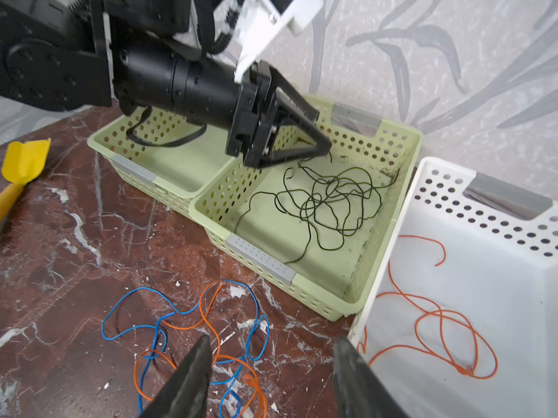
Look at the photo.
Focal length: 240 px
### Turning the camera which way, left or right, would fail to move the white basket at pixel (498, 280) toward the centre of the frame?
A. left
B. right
A

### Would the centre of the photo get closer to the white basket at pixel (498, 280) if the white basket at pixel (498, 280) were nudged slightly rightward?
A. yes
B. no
B

